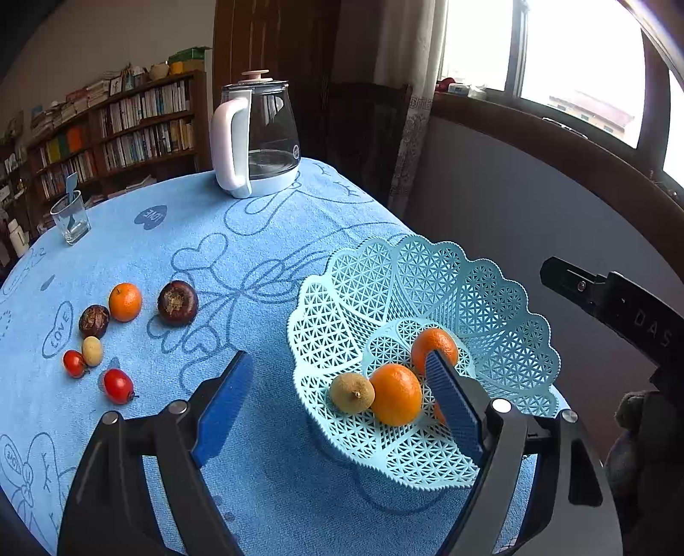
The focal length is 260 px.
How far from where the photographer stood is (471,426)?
64 millimetres

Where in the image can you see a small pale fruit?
[92,351]

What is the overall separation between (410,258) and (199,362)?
8.43 inches

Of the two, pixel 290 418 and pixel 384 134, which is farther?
pixel 384 134

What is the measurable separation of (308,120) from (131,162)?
1279 mm

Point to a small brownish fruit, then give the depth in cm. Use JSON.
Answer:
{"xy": [352, 392], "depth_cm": 14.6}

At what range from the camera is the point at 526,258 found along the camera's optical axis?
60.3cm

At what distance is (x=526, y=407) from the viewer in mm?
144

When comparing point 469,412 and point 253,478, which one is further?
point 253,478

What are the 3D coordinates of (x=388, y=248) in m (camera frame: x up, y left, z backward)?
(0.031, -0.046, -0.242)

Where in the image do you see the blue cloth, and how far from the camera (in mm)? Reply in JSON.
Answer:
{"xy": [257, 240], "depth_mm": 306}

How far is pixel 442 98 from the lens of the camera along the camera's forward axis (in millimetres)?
777

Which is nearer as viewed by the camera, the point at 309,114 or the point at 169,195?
the point at 169,195

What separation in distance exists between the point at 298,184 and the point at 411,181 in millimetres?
772

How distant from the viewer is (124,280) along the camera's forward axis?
0.236 meters

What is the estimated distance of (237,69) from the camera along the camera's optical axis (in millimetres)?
1201

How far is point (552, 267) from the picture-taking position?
0.117 meters

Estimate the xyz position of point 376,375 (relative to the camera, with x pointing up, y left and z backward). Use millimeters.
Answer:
(-62, -25, -165)

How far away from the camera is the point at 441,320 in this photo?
0.242 m

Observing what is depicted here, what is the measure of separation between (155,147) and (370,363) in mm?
1858
